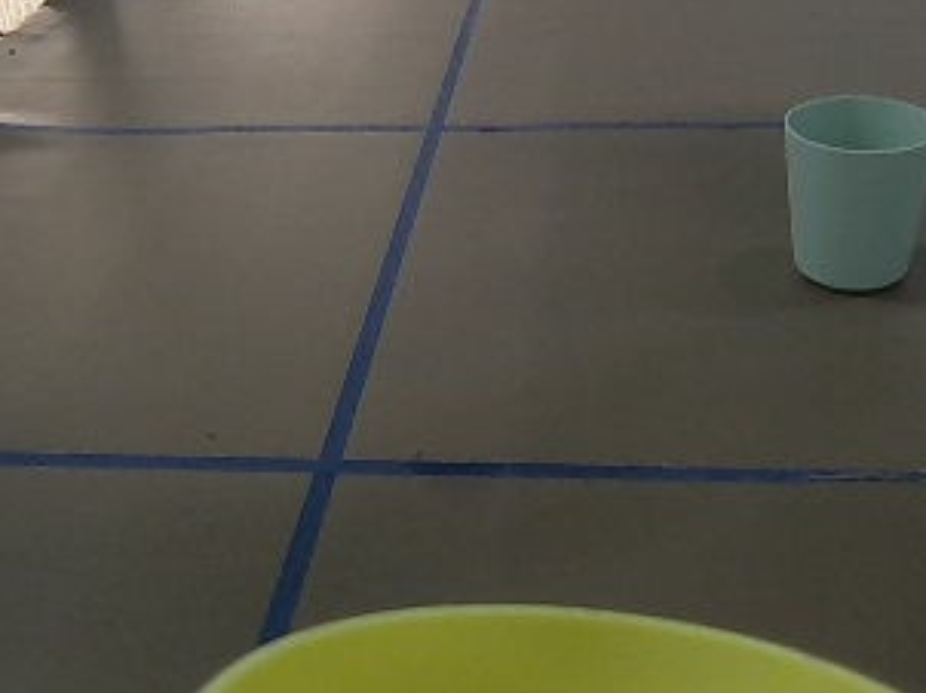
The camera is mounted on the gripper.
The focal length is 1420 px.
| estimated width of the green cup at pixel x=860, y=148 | 7 centimetres |
